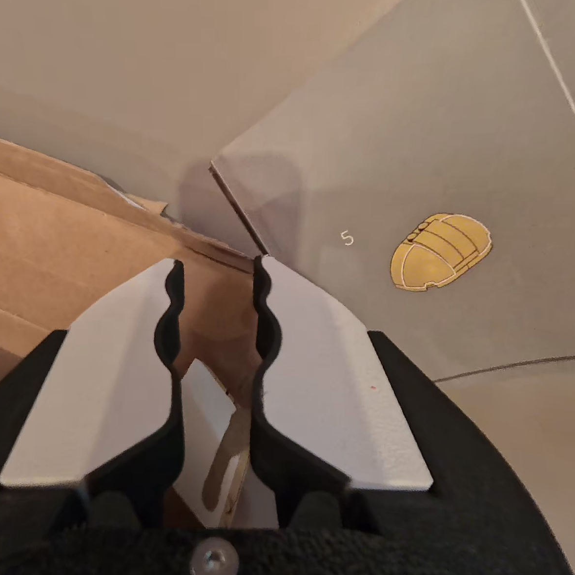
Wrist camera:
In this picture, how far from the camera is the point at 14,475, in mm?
Estimated at 55 millimeters.

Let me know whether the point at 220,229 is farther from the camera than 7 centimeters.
yes

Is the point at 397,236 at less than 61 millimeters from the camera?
no

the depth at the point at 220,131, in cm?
That's 15.2 centimeters.

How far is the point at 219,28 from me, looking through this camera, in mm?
The point at 219,28 sits about 141 millimeters away.

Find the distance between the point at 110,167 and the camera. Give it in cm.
About 16.0 centimeters from the camera.

